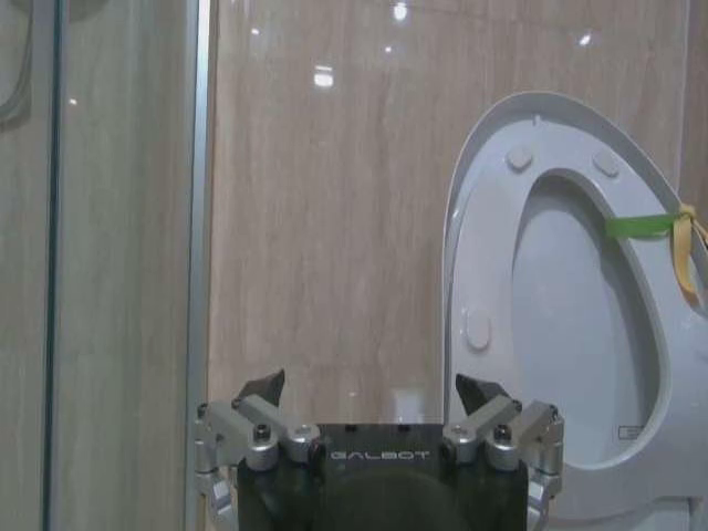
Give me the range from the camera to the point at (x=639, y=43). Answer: 831 mm
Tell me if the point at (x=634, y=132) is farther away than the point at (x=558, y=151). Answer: yep
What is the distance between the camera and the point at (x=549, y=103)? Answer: 571 mm
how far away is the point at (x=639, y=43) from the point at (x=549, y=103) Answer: 486 mm
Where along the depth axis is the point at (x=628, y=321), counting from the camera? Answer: 512 mm
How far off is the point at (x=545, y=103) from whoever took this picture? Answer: 570 mm
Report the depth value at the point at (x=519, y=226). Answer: 538 mm
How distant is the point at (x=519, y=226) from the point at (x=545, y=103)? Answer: 166 mm
